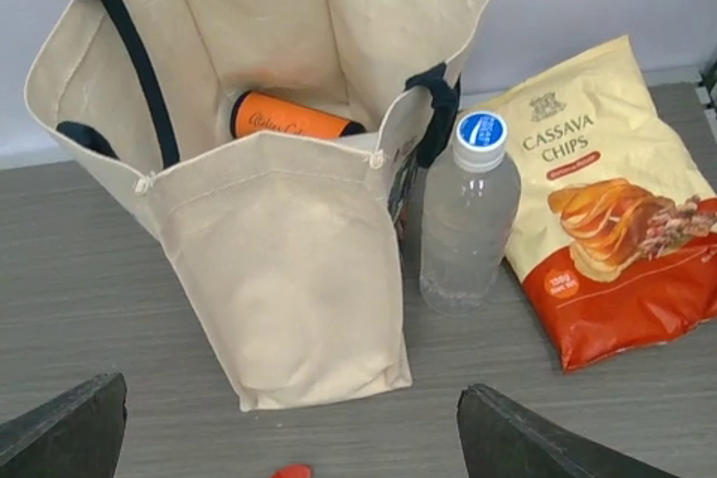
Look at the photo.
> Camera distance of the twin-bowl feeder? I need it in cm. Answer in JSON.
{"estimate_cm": null}
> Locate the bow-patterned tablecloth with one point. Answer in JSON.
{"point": null}
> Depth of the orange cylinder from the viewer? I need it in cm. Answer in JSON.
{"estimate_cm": 58.0}
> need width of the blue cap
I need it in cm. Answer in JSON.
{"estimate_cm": 2.7}
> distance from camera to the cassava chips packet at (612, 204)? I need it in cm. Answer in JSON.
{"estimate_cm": 50.0}
